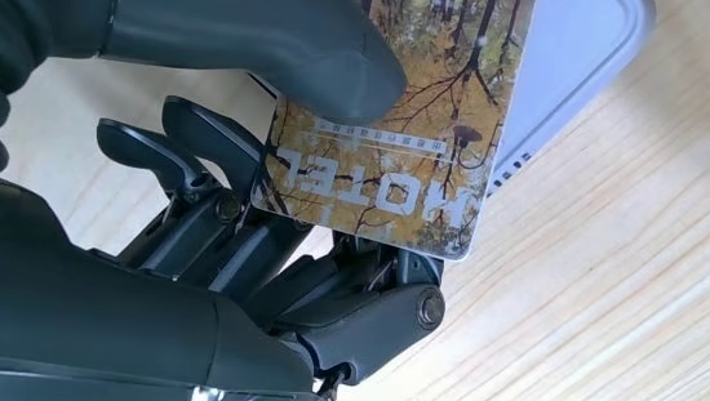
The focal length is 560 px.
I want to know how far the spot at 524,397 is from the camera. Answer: 8.9 in
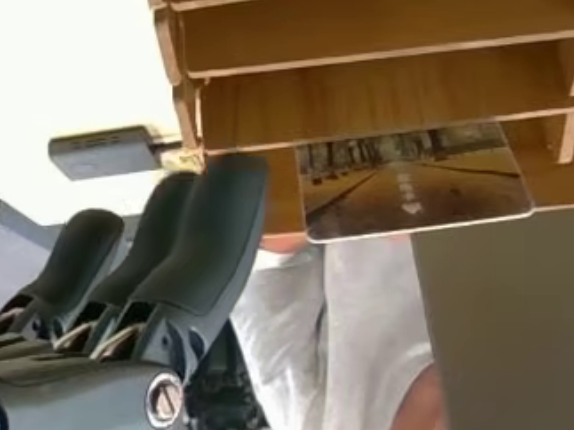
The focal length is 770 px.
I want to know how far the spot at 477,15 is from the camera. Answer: 7.9 in
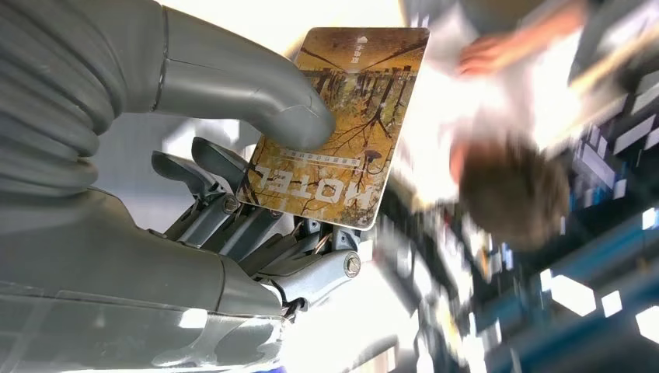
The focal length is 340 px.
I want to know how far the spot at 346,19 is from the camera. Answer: 20.6 in
